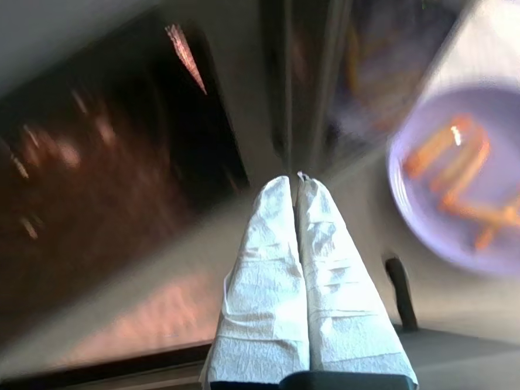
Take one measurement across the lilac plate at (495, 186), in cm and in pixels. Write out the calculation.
True span ≈ 19.5 cm
Opposite edges: (488, 85), (502, 274)
Span in pixels = sqrt((502 - 488)^2 + (274 - 85)^2) = 190 px
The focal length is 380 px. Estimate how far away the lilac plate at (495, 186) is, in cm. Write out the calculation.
Depth = focal length * true span / span in pixels = 380 * 19.5 / 190 = 39.0 cm
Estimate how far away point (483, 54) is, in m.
0.419
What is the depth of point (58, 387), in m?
0.347
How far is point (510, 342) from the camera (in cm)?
34.8
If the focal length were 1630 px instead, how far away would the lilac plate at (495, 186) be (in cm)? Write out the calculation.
Depth = focal length * true span / span in pixels = 1630 * 19.5 / 190 = 167.3 cm
